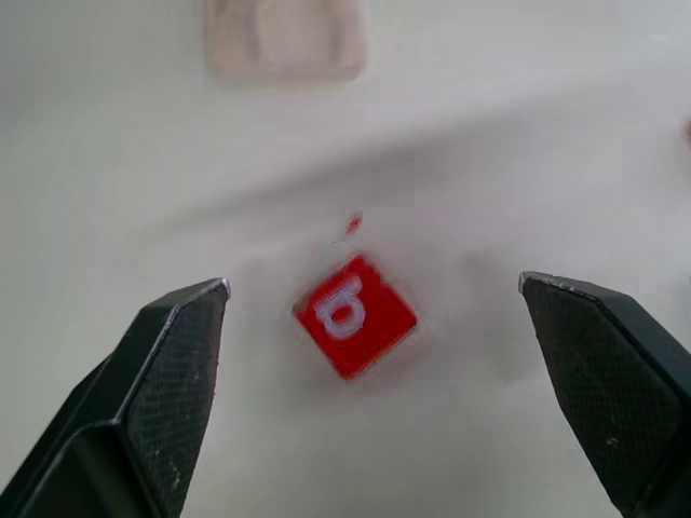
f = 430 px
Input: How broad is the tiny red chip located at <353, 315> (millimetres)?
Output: In reality, the tiny red chip located at <353, 315> is 29 mm wide.
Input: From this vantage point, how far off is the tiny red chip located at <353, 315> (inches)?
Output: Along the camera's viewing axis, the tiny red chip located at <353, 315> is 5.1 in out.
